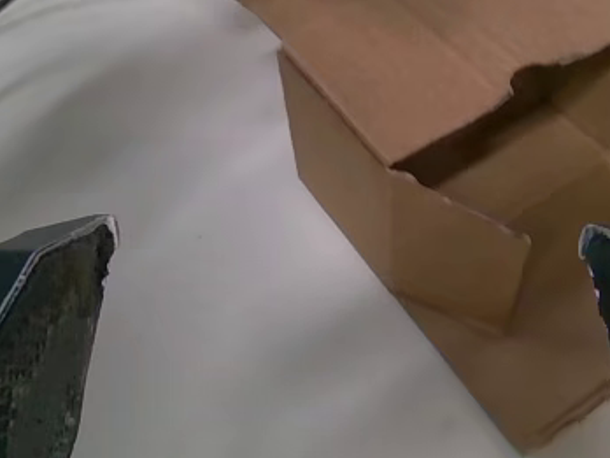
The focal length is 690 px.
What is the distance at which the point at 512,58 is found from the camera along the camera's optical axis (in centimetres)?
19.1

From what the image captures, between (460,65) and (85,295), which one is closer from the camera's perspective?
(85,295)

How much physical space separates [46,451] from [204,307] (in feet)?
0.57

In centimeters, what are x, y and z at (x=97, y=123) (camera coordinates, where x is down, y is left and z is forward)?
(-4.8, 9.5, 31.4)

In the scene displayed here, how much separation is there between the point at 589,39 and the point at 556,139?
0.06 metres

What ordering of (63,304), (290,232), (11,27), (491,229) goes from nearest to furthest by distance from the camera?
(63,304) < (491,229) < (290,232) < (11,27)

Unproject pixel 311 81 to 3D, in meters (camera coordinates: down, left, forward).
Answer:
(-0.044, -0.002, 0.204)

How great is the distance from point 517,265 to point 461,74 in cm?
5.5

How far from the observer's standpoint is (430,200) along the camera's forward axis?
0.18m

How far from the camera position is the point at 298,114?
0.753 feet

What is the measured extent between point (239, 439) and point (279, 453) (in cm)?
1.4

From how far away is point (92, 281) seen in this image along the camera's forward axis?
9.5 centimetres

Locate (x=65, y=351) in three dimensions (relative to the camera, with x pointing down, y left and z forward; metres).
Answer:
(0.015, 0.029, 0.083)

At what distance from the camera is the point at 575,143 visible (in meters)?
0.24

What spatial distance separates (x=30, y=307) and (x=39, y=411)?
0.037 feet

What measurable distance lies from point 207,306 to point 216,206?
4.3 cm

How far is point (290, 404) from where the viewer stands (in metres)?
0.22

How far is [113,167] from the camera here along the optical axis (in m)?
0.30

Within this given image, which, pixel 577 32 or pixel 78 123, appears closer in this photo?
pixel 577 32

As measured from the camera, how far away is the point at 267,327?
23.9 cm

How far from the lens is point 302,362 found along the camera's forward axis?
0.749 ft

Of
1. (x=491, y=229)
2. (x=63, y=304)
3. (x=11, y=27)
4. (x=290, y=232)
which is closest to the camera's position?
(x=63, y=304)

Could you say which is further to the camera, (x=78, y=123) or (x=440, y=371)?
(x=78, y=123)
